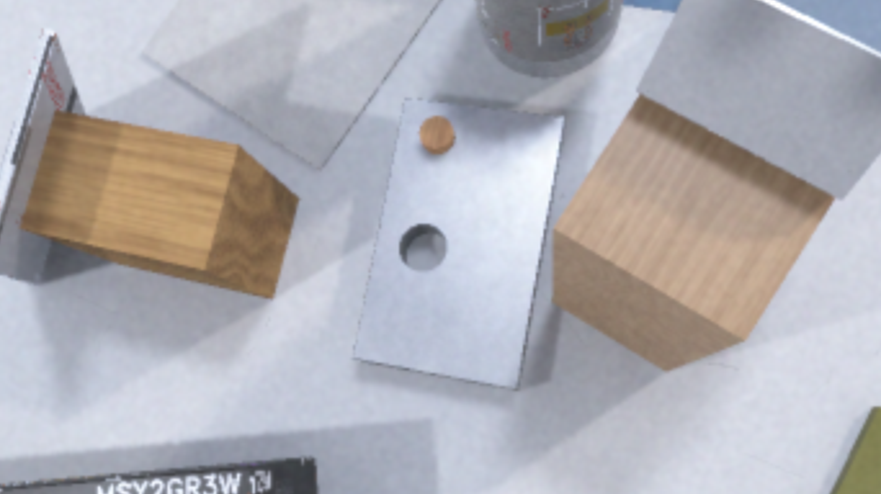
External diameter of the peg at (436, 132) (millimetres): 13
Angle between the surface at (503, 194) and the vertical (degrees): 90
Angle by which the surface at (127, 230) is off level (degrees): 0
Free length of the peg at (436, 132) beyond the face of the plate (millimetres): 7
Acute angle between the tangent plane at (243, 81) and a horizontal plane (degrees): 0
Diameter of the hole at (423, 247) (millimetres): 19
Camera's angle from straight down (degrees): 15
